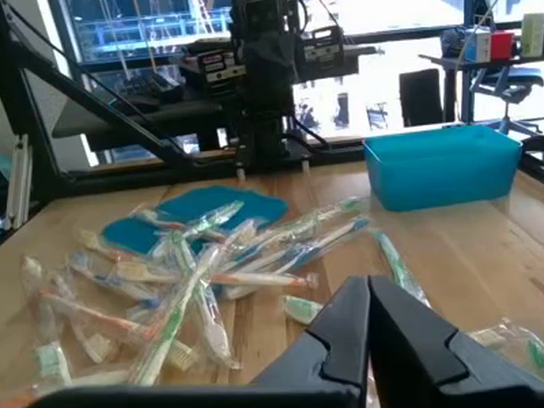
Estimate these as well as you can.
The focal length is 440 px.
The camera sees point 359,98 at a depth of 360.6 centimetres.
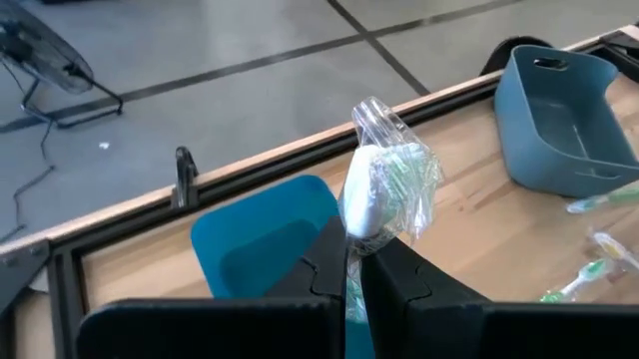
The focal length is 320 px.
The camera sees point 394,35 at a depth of 222.7 centimetres.
